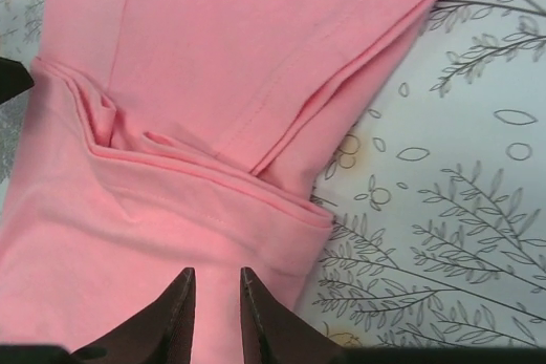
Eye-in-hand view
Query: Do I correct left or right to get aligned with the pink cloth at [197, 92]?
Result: left
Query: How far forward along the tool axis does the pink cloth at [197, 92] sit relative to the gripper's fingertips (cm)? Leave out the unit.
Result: 9.5
